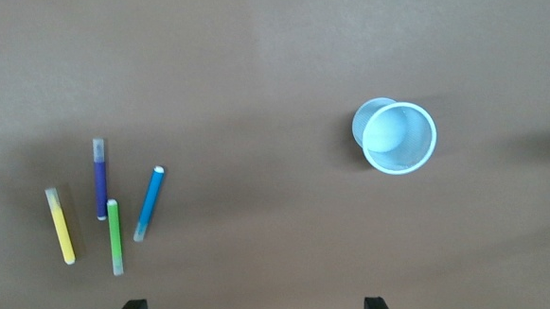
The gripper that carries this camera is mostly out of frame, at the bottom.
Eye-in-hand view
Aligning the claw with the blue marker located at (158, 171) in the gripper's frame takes 0.17m left and 0.01m up.
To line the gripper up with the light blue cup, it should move 0.18m right and 0.07m up.
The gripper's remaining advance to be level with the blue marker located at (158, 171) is 0.41m.
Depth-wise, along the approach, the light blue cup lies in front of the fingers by 0.38m.
